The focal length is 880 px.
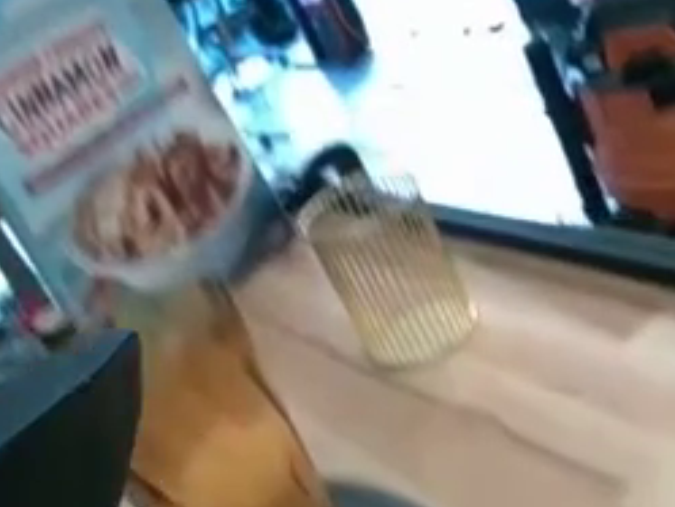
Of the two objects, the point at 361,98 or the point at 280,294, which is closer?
the point at 280,294

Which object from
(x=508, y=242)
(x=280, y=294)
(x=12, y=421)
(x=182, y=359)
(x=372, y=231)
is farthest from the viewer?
(x=280, y=294)

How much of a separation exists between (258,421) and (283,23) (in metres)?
4.257

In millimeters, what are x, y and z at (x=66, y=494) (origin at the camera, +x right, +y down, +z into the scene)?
(-26, 24, 88)

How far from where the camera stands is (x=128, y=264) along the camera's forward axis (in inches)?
29.01

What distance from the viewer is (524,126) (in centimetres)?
285.2

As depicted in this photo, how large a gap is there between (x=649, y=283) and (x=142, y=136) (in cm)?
43.3

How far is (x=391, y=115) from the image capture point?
352.5 cm

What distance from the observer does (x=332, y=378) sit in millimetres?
567

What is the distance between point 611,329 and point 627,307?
2.0 cm

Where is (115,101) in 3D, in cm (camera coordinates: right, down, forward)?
(-18.1, -12.5, 72.9)

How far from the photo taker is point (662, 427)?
1.330 ft

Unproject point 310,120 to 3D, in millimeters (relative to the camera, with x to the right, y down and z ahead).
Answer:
(-115, -592, 3924)

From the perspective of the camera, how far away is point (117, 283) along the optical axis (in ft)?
2.408

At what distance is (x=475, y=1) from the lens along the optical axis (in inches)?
158.49

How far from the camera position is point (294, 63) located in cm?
452.3

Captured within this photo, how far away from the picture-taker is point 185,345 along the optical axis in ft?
1.188

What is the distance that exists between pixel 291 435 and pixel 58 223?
38.7 cm

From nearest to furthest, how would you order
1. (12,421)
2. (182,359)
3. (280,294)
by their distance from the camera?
(12,421)
(182,359)
(280,294)

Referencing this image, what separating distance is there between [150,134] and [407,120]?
2.732 metres

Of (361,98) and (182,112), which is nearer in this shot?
(182,112)

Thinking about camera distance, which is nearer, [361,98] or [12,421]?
[12,421]

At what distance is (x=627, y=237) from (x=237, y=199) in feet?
1.191
